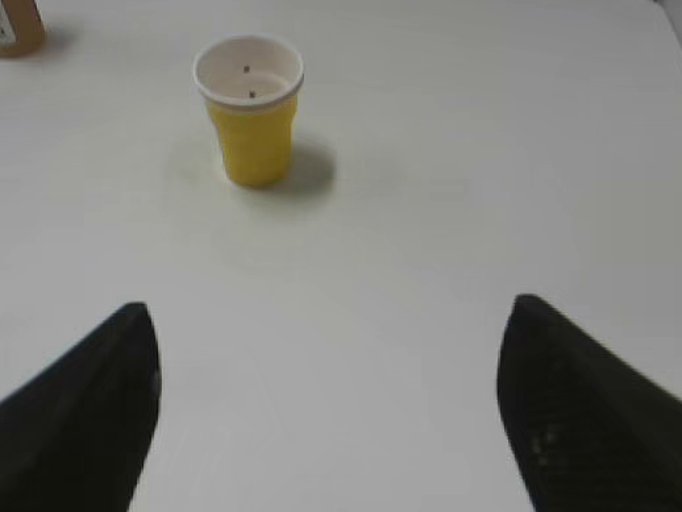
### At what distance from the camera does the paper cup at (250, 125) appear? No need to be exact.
0.40 meters

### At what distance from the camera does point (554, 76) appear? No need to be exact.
0.54 meters

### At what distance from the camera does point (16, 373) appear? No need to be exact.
0.37 meters

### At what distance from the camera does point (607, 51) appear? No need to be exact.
0.56 meters

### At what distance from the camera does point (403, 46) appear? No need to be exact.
0.56 meters

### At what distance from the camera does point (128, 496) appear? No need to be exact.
0.11 meters

